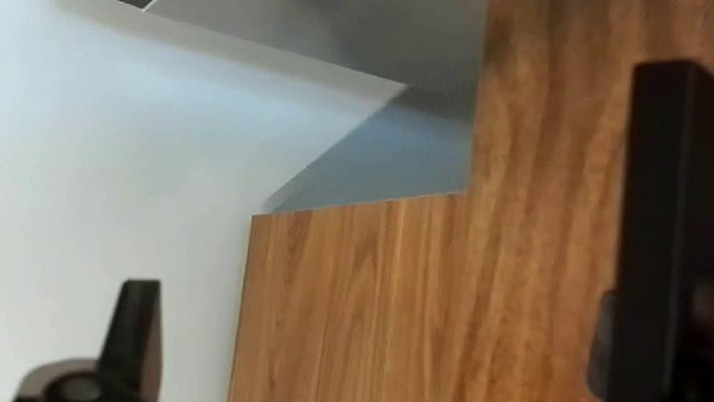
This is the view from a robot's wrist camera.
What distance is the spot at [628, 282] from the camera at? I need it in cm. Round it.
Its depth is about 16 cm.
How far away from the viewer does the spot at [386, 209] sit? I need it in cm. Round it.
66 cm, roughly.
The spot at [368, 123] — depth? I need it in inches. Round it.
The spot at [368, 123] sits about 38 in away.
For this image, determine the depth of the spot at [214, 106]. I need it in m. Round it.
I'd say 0.87 m.
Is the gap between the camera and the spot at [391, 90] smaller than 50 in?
Yes
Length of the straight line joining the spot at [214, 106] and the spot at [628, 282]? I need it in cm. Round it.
Straight line: 75 cm.
